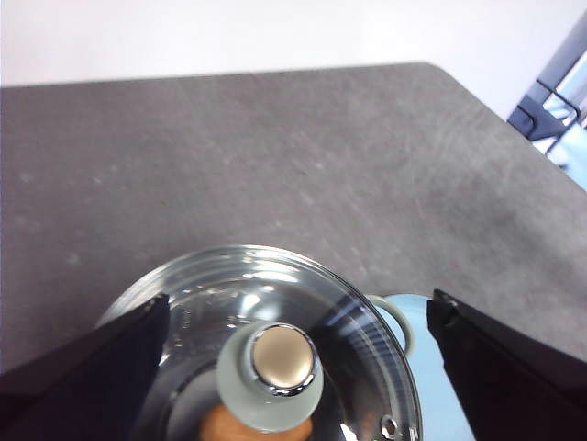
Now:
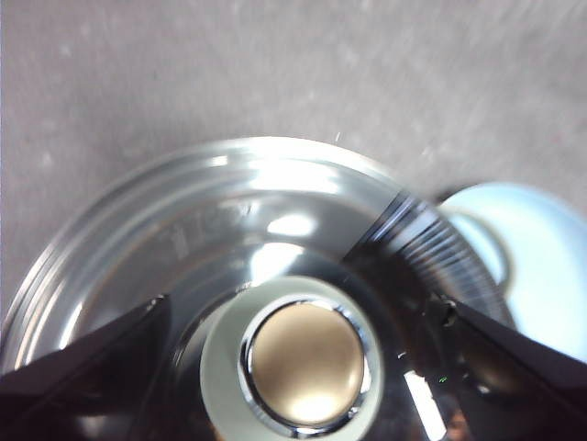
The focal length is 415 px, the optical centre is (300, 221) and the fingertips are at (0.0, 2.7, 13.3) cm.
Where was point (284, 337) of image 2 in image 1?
[272, 342]
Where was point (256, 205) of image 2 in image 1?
[245, 289]
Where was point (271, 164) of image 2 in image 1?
[257, 262]
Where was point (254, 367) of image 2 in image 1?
[254, 355]
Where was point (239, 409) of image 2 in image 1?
[243, 387]
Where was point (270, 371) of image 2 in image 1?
[262, 358]
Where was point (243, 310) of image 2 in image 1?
[246, 335]
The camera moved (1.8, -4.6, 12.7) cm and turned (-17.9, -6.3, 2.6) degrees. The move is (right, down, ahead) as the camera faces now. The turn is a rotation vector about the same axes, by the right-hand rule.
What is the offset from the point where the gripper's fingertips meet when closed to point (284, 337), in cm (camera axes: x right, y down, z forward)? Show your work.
In image 1: (272, 342)
Lens distortion: small
With the camera's turn undone = (272, 342) rotated by (17.9, 6.3, -2.6) degrees = (321, 209)
Disparity in y = 209 - 337 = -128 px
Pixels from centre = 209 - 221 = -12 px
Depth = (focal length × move down - pixels from centre × move ahead) / disparity = (415 × (-4.6) - (-12) × 12.7) / (-128) = (-1909 - (-152.4)) / (-128) = -1756.6 / (-128) = 13.7 cm
Right of the camera = (x - centre x) × depth / focal length = (284 - 300) × 13.7 / 415 = -0.5 cm
Down from the camera = (y - centre y) × depth / focal length = (337 - 221) × 13.7 / 415 = 3.8 cm
From the fingertips = (right, down, depth) - fingertips = (-0.5, 3.8, 13.7) - (0.0, 2.7, 13.3) = (-0.5, 1.1, 0.4) cm
Would the fingertips close on that exact spot? maybe
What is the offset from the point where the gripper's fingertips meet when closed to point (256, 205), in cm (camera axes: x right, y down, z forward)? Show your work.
In image 1: (245, 289)
Lens distortion: small
With the camera's turn undone = (245, 289) rotated by (17.9, 6.3, -2.6) degrees = (292, 160)
Disparity in y = 160 - 205 = -45 px
Pixels from centre = 160 - 221 = -61 px
Depth = (focal length × move down - pixels from centre × move ahead) / disparity = (415 × (-4.6) - (-61) × 12.7) / (-45) = (-1909 - (-774.7)) / (-45) = -1134.3 / (-45) = 25.2 cm
Right of the camera = (x - centre x) × depth / focal length = (256 - 300) × 25.2 / 415 = -2.7 cm
Down from the camera = (y - centre y) × depth / focal length = (205 - 221) × 25.2 / 415 = -1.0 cm
From the fingertips = (right, down, depth) - fingertips = (-2.7, -1.0, 25.2) - (0.0, 2.7, 13.3) = (-2.7, -3.7, 11.9) cm
Would the fingertips close on that exact spot? no
